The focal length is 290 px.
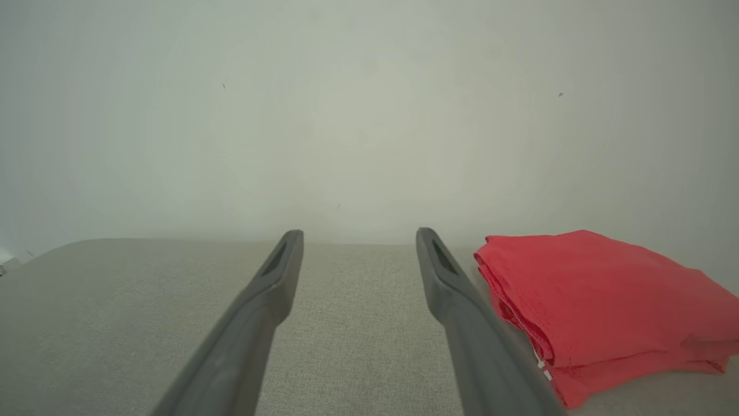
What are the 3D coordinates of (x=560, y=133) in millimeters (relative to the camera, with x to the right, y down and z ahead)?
(315, -158, 460)

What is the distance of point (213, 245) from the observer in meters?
0.482

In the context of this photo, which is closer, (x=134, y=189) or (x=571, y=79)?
(x=571, y=79)

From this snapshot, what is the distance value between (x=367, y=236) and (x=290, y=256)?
508 mm

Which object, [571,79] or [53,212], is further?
[53,212]

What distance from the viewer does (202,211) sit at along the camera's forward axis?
0.637 m

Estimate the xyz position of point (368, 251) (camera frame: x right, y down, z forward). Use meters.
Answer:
(-0.003, 0.033, 0.439)

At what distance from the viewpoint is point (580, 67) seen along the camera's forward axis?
0.414m

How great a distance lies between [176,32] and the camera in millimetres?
477

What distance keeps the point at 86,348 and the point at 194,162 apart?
0.406m

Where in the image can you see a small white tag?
(548, 375)

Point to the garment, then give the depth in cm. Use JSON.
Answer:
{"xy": [601, 288], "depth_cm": 24.7}

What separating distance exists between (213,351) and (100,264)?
55.5 centimetres

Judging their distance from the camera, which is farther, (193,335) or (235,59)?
(235,59)

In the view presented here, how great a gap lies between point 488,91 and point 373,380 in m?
0.447

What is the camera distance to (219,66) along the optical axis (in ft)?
1.610

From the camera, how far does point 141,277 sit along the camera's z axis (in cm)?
39.4

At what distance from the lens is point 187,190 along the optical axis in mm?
617

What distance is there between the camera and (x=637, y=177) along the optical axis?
47.1 centimetres
